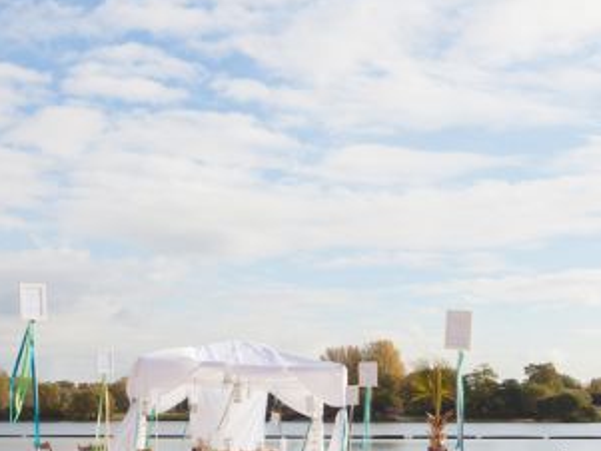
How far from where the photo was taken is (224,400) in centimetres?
1787

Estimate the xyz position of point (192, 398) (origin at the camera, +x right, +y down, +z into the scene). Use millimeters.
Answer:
(-1623, 2601, 18091)

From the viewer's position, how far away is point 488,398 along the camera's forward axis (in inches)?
2458

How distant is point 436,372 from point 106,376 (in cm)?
609

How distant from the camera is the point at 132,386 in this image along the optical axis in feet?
46.7

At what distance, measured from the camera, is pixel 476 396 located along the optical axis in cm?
5956

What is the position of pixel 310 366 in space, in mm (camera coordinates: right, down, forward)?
(123, 1762, 15065)

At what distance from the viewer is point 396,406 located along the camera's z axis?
2070 inches

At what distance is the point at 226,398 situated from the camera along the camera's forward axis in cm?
1785

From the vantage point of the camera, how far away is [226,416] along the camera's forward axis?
17072 mm

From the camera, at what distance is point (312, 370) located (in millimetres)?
15034

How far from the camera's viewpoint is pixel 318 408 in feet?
52.2

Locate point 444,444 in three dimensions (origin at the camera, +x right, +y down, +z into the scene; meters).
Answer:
(2.09, 3.18, 17.58)
